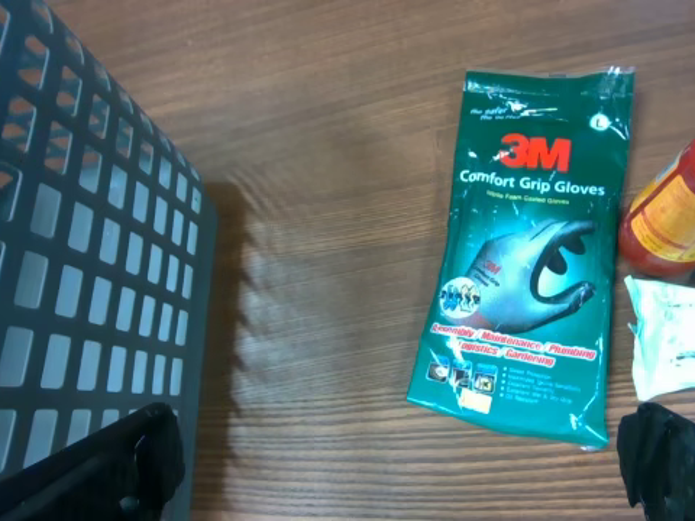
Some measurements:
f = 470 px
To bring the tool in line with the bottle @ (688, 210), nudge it right.
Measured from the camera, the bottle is 26.0 centimetres away.
